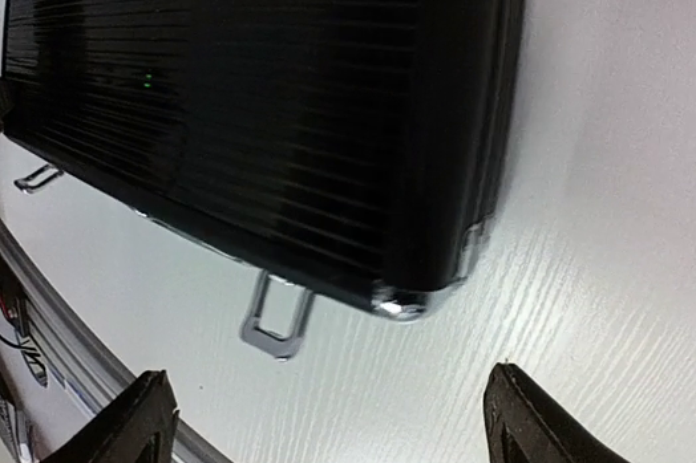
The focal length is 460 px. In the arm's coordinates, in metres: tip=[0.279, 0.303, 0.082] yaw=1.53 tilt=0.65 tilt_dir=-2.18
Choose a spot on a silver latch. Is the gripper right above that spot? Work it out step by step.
Silver latch: at (276, 317)
Where the gripper would land: (411, 317)
Offset right in the picture ~ -0.087 m
Offset up in the picture ~ -0.039 m
Picture right, in the arm's axes = (cos(yaw), sin(yaw)) = (cos(1.53), sin(1.53)) = (0.041, 0.999)
Picture up, in the arm's axes = (-sin(yaw), cos(yaw)) = (-0.999, 0.041)
Move = offset right * picture right + offset up * picture up = -0.087 * (0.041, 0.999) + (-0.039) * (-0.999, 0.041) = (0.035, -0.089) m
Goal = tip + move = (0.279, 0.303) + (0.035, -0.089) = (0.314, 0.214) m
Length of the move = sqrt(0.035**2 + (-0.089)**2) = 0.096 m
Lined up (within 0.02 m)? 0.096 >= 0.02, so no
